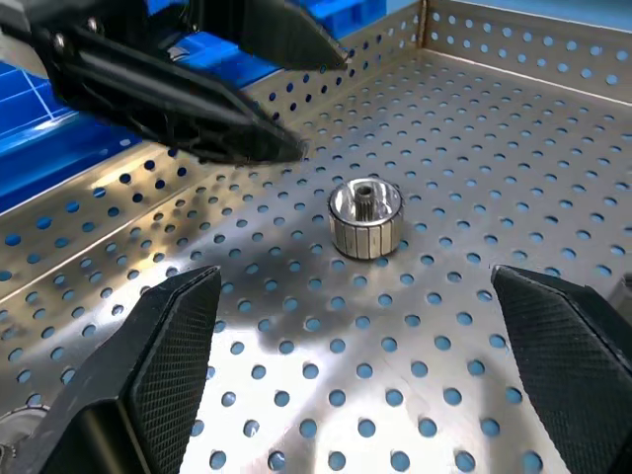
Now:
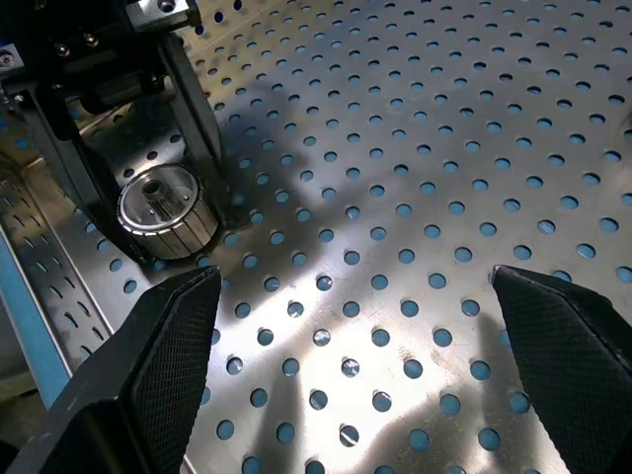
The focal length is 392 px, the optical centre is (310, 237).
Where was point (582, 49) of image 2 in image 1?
[530, 247]
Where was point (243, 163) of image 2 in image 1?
hidden
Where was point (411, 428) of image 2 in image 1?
out of view
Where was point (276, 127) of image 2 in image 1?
hidden
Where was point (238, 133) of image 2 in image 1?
hidden
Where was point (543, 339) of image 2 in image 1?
on the gripper
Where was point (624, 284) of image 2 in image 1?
out of view
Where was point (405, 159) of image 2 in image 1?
[343, 382]
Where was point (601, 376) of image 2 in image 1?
on the gripper
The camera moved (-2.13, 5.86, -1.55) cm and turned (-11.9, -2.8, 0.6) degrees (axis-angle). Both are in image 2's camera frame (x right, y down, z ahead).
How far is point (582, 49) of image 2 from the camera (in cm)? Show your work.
Same point in image 1: (530, 247)
Lens distortion: small
Corrected for the turn = (530, 247) rotated by (11.9, 2.8, -0.6) degrees = (560, 161)
Parallax in y = 161 - 49 = 112 px
Pixels from centre = 161 - 237 = -76 px
Depth = (focal length * move down - pixels from centre * move ahead) / parallax = (392 * 5.86 - (-76) * (-1.55)) / 112 = (2297.12 - 117.8) / 112 = 2179.32 / 112 = 19.5 cm
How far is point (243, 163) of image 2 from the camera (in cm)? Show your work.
Same point in image 1: hidden, so can't triangulate
Depth ~ 19.1 cm
